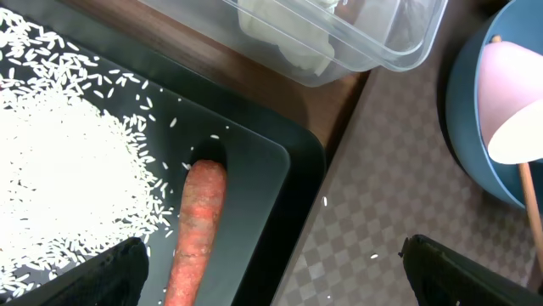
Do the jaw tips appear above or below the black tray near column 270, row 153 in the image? below
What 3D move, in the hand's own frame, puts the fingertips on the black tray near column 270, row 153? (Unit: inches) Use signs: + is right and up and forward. [-0.1, -0.8, +4.7]
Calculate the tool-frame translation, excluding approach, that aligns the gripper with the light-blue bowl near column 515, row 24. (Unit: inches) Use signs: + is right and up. [+9.4, +2.7]
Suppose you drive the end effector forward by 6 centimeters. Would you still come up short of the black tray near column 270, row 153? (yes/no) yes
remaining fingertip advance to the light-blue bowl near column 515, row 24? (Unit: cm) 22.9
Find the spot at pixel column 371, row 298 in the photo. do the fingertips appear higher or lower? higher
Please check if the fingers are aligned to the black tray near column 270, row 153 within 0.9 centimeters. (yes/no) no
